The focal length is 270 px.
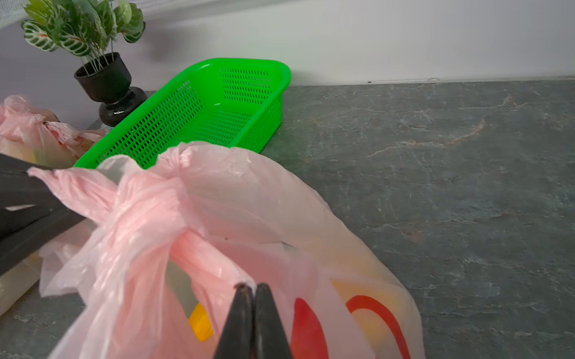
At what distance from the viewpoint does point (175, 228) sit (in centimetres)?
9.3

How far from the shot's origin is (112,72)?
44.9 cm

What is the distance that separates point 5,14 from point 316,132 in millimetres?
612

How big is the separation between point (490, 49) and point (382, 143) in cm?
23.4

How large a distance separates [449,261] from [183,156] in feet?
1.04

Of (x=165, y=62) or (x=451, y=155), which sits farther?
(x=165, y=62)

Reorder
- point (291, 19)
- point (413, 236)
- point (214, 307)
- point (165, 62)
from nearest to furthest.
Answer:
point (214, 307), point (413, 236), point (291, 19), point (165, 62)

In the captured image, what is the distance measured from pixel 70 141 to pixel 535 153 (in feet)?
2.43

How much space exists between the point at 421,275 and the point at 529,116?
0.29m

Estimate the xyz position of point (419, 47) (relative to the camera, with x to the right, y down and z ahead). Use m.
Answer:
(0.229, -0.221, 0.502)

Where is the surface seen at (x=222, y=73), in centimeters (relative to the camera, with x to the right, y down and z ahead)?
(-13.8, -21.2, 55.0)

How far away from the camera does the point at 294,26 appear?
529 mm

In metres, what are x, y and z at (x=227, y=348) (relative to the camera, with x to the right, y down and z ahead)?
(-0.014, 0.036, 0.065)

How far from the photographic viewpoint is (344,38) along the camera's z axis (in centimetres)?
52.1

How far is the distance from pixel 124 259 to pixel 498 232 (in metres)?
0.38

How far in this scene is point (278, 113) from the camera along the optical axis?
49.0 centimetres

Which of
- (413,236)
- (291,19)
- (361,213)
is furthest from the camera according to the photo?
(291,19)

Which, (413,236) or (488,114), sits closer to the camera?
(413,236)

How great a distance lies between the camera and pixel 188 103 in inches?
22.05

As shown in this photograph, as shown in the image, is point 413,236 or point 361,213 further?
point 361,213

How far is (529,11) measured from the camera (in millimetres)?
433

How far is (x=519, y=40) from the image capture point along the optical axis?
462 mm

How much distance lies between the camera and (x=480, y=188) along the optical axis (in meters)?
0.38
